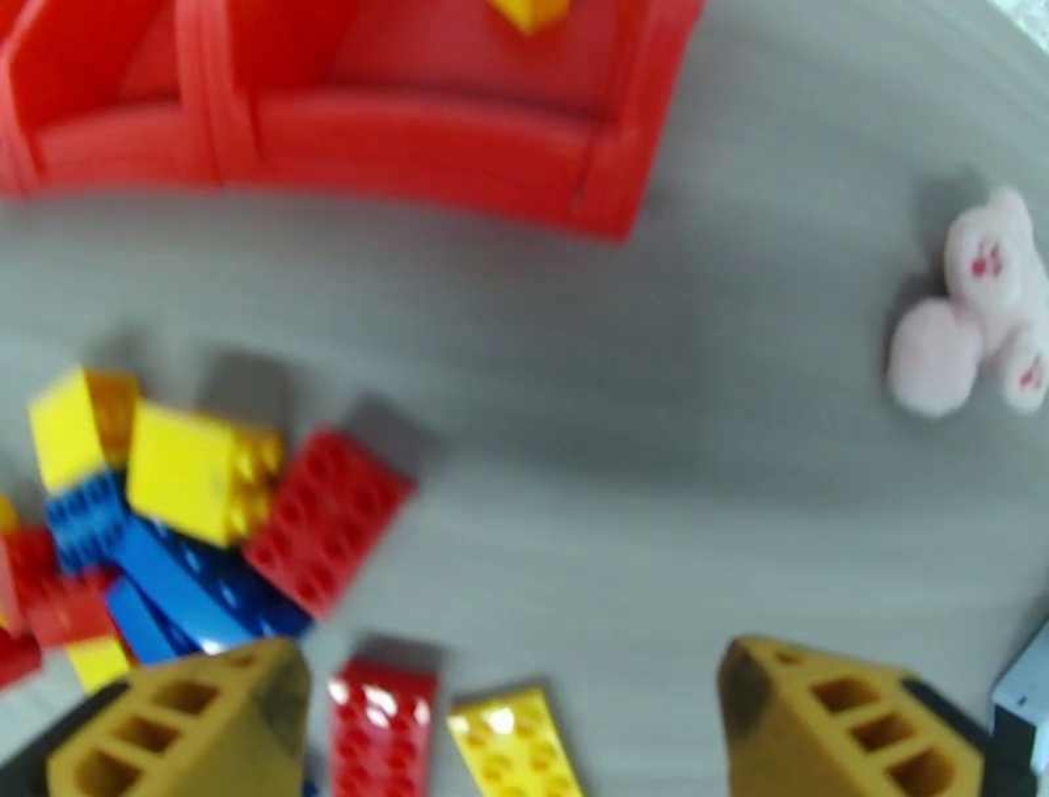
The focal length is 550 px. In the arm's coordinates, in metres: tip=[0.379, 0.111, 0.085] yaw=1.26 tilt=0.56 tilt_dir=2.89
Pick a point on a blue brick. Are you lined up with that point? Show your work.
Blue brick: at (205, 587)
Going straight down, the gripper lands at: (535, 584)
Offset right in the picture ≈ -0.096 m
Offset up in the picture ≈ 0.000 m
Picture right, in the arm's axes = (cos(yaw), sin(yaw)) = (cos(1.26), sin(1.26)) = (0.306, 0.952)
Picture up, in the arm's axes = (-sin(yaw), cos(yaw)) = (-0.952, 0.306)
Move = offset right × picture right + offset up × picture up = -0.096 × (0.306, 0.952) + 0.000 × (-0.952, 0.306) = (-0.029, -0.091) m
Target = tip + move = (0.379, 0.111) + (-0.029, -0.091) = (0.350, 0.020) m
Length of the move = √((-0.029)² + (-0.091)²) = 0.096 m
Lined up (within 0.02 m)? 0.096 ≥ 0.02, so no
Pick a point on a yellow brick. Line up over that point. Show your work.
Yellow brick: at (202, 471)
Going straight down, the gripper lands at: (535, 584)
Offset right in the picture ≈ -0.092 m
Offset up in the picture ≈ 0.035 m
Picture right, in the arm's axes = (cos(yaw), sin(yaw)) = (cos(1.26), sin(1.26)) = (0.306, 0.952)
Picture up, in the arm's axes = (-sin(yaw), cos(yaw)) = (-0.952, 0.306)
Move = offset right × picture right + offset up × picture up = -0.092 × (0.306, 0.952) + 0.035 × (-0.952, 0.306) = (-0.061, -0.077) m
Target = tip + move = (0.379, 0.111) + (-0.061, -0.077) = (0.318, 0.034) m
Length of the move = √((-0.061)² + (-0.077)²) = 0.098 m
Already lined up (within 0.02 m)? 0.098 ≥ 0.02, so no
